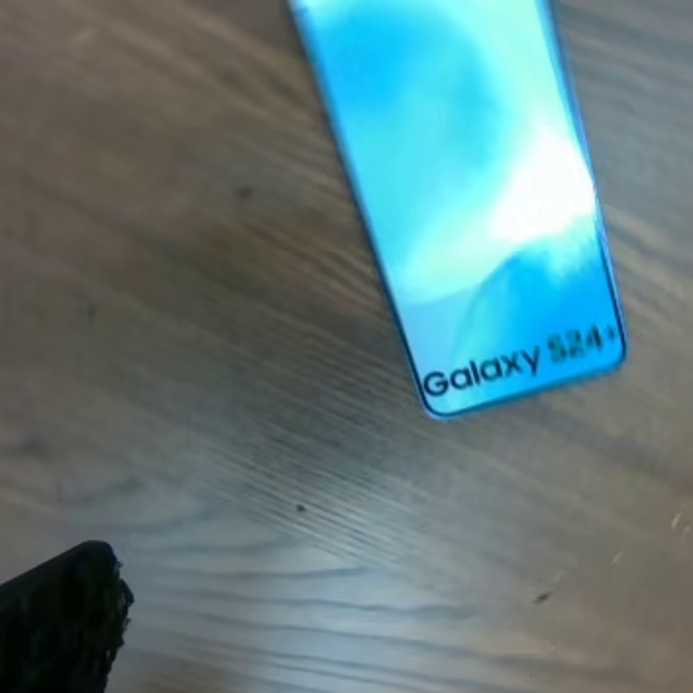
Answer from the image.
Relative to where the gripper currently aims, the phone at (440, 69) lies 0.2 centimeters to the right and 6.5 centimeters up.
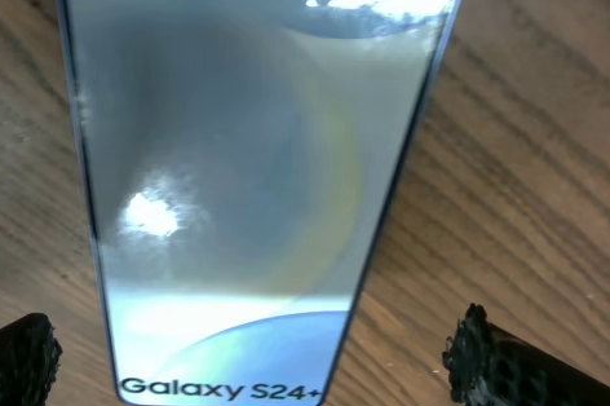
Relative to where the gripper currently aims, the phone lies 0.1 centimeters to the left and 5.8 centimeters up.
